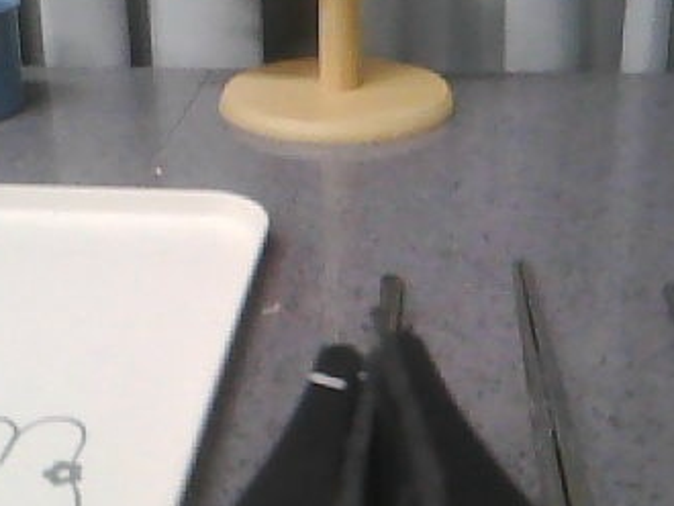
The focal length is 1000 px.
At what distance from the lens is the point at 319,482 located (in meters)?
0.085

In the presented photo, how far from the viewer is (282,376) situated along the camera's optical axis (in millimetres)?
363

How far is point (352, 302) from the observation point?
41.0cm

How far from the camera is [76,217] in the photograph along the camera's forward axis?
481 millimetres

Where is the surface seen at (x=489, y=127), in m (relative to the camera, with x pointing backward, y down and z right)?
(-0.606, -0.076, 0.093)

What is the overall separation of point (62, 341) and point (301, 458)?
1.018ft

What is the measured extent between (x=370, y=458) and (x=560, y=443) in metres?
0.246

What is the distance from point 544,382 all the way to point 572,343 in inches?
1.23

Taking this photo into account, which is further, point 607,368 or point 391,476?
point 607,368

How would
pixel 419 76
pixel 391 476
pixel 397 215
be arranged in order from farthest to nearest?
pixel 419 76, pixel 397 215, pixel 391 476

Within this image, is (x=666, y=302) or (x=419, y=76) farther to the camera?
(x=419, y=76)

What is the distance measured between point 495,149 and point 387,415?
490mm

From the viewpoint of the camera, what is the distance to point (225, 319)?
0.394 metres

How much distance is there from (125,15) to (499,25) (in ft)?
0.903

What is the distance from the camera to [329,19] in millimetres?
616

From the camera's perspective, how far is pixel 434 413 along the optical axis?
0.314 ft

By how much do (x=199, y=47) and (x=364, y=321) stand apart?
0.399 metres

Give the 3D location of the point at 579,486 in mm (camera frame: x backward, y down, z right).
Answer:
(-308, 69, 72)

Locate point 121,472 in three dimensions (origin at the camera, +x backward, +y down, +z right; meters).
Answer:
(-0.315, 0.065, -0.065)

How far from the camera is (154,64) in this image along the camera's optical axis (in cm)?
74.4

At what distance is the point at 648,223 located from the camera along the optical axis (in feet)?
1.564

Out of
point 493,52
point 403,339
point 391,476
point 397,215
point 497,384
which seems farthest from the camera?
point 493,52
